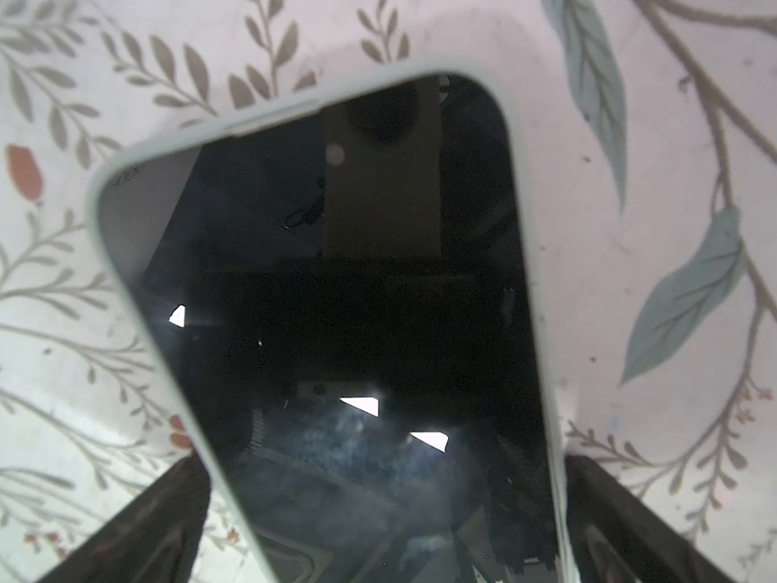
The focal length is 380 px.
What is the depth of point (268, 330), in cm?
7.9
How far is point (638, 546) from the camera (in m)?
0.070
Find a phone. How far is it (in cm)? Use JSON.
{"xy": [309, 235], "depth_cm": 7.2}
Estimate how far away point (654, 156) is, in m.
0.068
